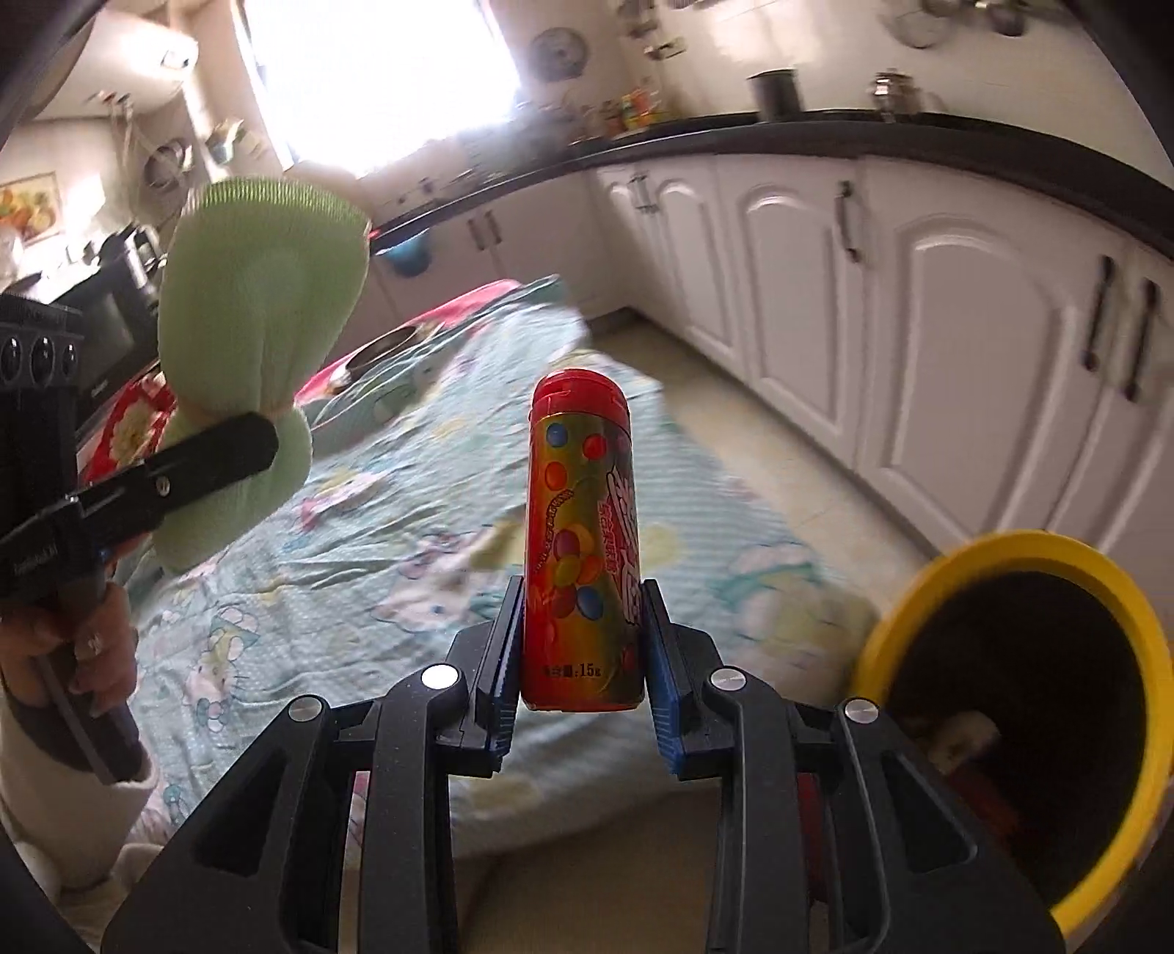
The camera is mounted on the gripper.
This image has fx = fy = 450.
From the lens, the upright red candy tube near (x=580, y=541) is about 10.2 cm away.
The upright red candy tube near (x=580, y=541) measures 2.7 cm across.
